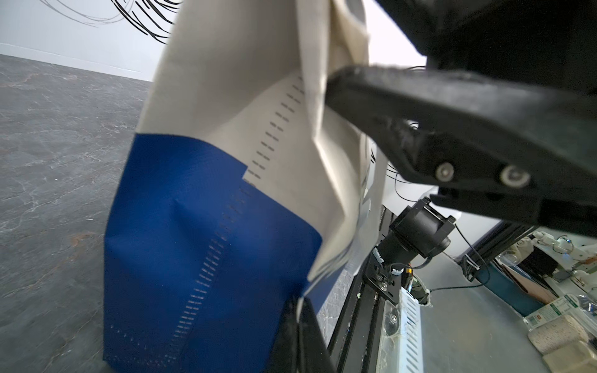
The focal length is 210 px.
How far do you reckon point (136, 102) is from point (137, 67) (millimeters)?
I get 187mm.
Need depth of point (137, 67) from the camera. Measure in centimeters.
Close to 57.5cm.
